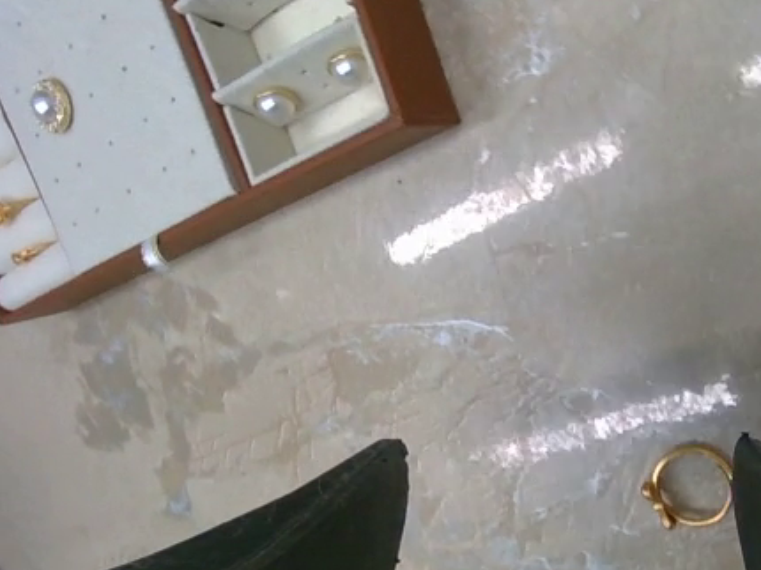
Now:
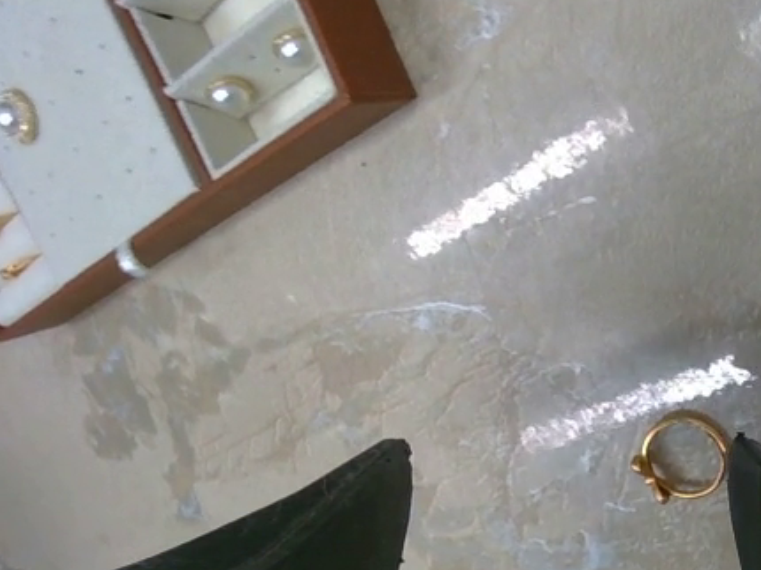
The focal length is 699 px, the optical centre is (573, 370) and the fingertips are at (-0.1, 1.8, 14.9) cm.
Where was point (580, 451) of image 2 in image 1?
[590, 473]
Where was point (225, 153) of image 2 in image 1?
[266, 160]
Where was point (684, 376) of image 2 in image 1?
[699, 408]
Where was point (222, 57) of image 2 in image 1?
[274, 69]
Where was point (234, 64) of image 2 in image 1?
[285, 77]
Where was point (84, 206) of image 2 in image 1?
[111, 198]
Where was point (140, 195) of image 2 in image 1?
[173, 193]
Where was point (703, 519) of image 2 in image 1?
[706, 547]
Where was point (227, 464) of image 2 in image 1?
[224, 463]
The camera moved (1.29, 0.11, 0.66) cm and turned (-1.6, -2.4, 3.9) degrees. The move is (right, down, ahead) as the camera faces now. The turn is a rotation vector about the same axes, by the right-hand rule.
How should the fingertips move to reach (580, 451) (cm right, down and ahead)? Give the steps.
Same point in image 1: (590, 473)
Lens distortion: small
Without the rotation = (590, 473) rotated by (1.6, 2.4, -3.9) degrees = (626, 451)
Parallax in x = 626 - 580 = 46 px
Pixels from centre = 626 - 573 = 53 px
Depth = (focal length · move right - pixels from centre · move ahead) / parallax = (699 · 1.29 - 53 · 0.66) / 46 = (901.71 - 34.98) / 46 = 866.73 / 46 = 18.8 cm
Right of the camera = (x - centre x) · depth / focal length = (580 - 573) · 18.8 / 699 = 0.2 cm
Down from the camera = (y - centre y) · depth / focal length = (451 - 370) · 18.8 / 699 = 2.2 cm
From the fingertips = (right, down, depth) - fingertips = (0.2, 2.2, 18.8) - (-0.1, 1.8, 14.9) = (0.3, 0.4, 3.9) cm
If I closed now, would that point be between the fingertips? no
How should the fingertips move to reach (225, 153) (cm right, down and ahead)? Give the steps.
Same point in image 1: (266, 160)
Lens distortion: small
Without the rotation = (266, 160) rotated by (1.6, 2.4, -3.9) degrees = (284, 163)
Parallax in x = 284 - 225 = 59 px
Pixels from centre = 284 - 573 = -289 px
Depth = (focal length · move right - pixels from centre · move ahead) / parallax = (699 · 1.29 - (-289) · 0.66) / 59 = (901.71 - (-190.74)) / 59 = 1092.45 / 59 = 18.5 cm
Right of the camera = (x - centre x) · depth / focal length = (225 - 573) · 18.5 / 699 = -9.2 cm
Down from the camera = (y - centre y) · depth / focal length = (153 - 370) · 18.5 / 699 = -5.7 cm
From the fingertips = (right, down, depth) - fingertips = (-9.2, -5.7, 18.5) - (-0.1, 1.8, 14.9) = (-9.1, -7.5, 3.6) cm
If I closed now, would that point be between the fingertips? no
